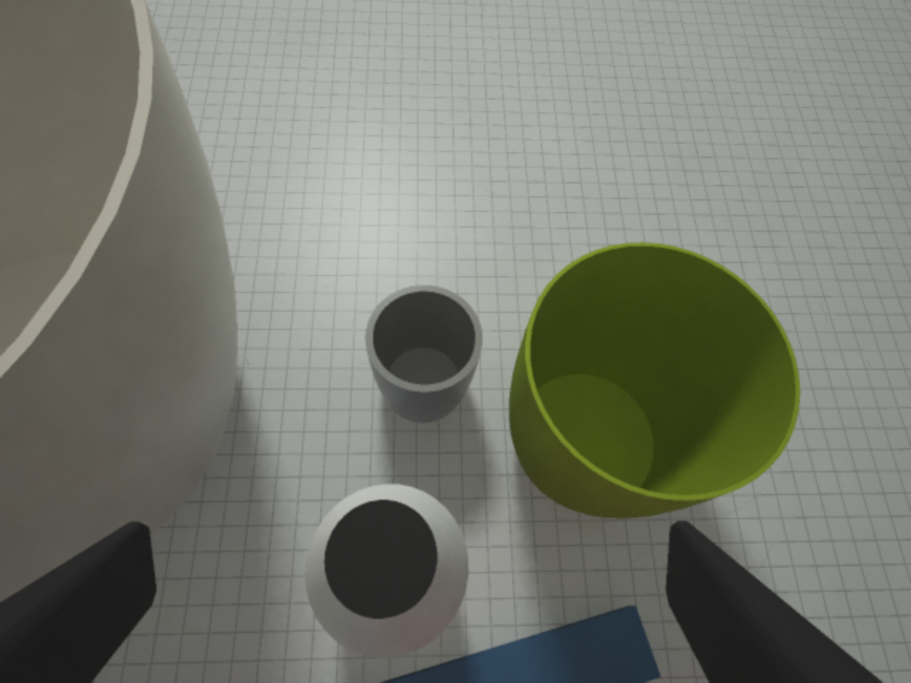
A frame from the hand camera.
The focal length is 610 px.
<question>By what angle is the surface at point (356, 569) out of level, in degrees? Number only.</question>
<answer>0</answer>
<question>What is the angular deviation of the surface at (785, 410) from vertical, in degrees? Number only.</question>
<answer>0</answer>
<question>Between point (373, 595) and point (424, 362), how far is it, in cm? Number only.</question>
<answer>16.3</answer>
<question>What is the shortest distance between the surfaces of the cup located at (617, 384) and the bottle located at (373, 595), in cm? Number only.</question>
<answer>3.9</answer>
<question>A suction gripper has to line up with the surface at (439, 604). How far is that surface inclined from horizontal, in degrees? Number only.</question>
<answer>61</answer>
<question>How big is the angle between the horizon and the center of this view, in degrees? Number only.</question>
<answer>66</answer>
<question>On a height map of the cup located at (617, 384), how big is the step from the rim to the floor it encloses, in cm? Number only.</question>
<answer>10.3</answer>
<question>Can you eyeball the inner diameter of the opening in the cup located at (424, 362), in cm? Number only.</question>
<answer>4.4</answer>
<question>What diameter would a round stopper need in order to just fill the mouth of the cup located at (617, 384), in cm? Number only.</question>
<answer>9.1</answer>
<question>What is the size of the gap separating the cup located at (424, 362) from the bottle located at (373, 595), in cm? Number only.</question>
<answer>4.2</answer>
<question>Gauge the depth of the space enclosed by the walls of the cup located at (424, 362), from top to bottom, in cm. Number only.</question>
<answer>5.5</answer>
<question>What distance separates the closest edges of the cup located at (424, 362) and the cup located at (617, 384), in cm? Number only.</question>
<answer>1.5</answer>
